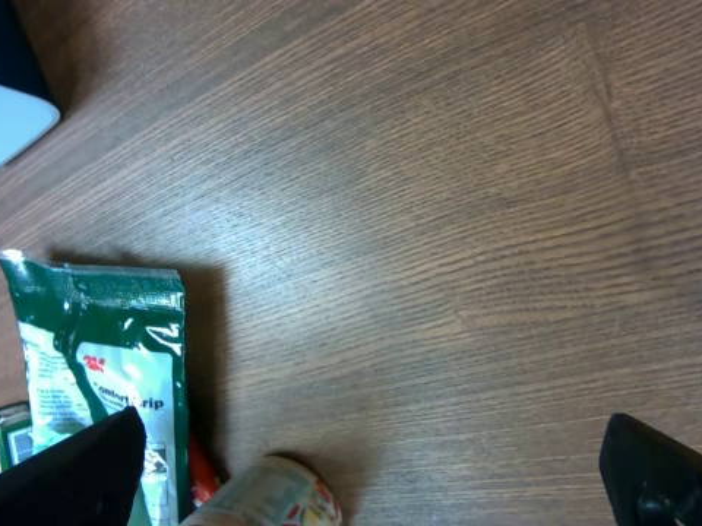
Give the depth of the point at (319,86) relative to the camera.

Relative to the camera, the point at (319,86) sits at a depth of 0.210 m.

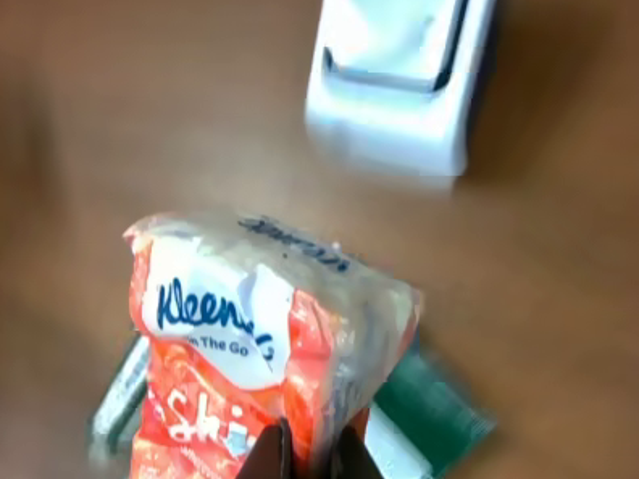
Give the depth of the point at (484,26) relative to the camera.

Relative to the camera, the point at (484,26) sits at a depth of 0.255 m.

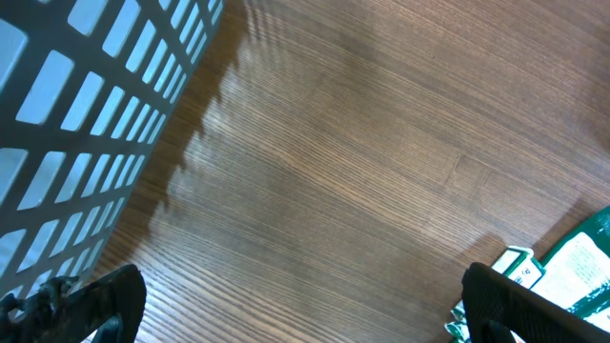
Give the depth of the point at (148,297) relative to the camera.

Relative to the camera, the point at (148,297) sits at a depth of 0.291 m.

